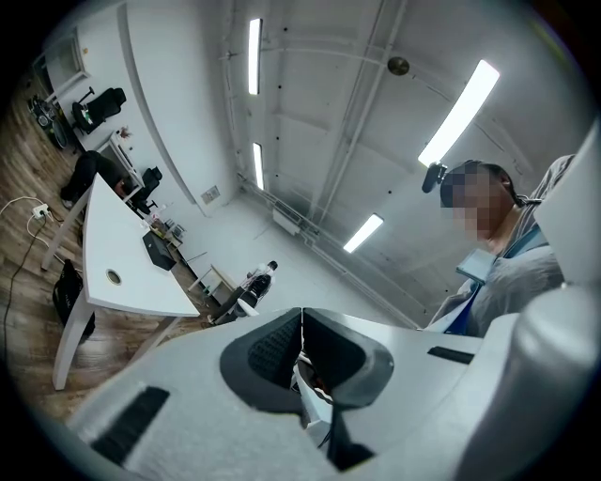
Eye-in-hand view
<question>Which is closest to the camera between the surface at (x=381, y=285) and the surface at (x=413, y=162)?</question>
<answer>The surface at (x=413, y=162).</answer>
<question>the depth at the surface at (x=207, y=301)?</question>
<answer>7.6 ft.</answer>
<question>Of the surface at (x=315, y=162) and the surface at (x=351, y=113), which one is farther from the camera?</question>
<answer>The surface at (x=315, y=162).</answer>
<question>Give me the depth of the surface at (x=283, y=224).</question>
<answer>11.2 ft.</answer>
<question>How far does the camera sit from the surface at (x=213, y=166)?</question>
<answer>8.9 ft.</answer>
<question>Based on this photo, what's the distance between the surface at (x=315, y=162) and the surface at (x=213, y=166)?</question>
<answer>7.4 ft.</answer>
